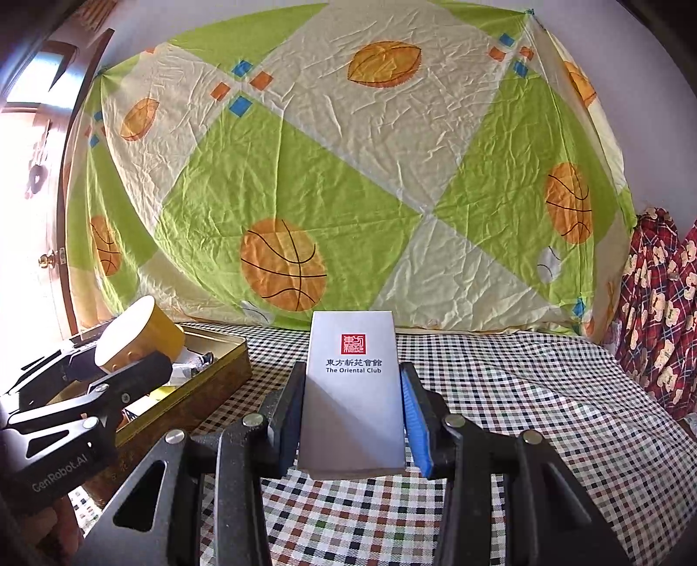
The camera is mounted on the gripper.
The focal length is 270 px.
farther from viewpoint pixel 360,171 vs pixel 190,381 = pixel 360,171
lens-to-pixel 183,210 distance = 42.3 centimetres
estimated 3D distance, pixel 183,210 to pixel 190,381 = 36.2 centimetres
pixel 498,209 range from camera = 38.6 centimetres
depth of pixel 302,77 = 35.1 centimetres
pixel 208,441 z distance from camera = 6.8 centimetres
pixel 375,197 z distance from camera = 40.0 centimetres
dist pixel 360,171 to pixel 498,209 = 24.0 centimetres
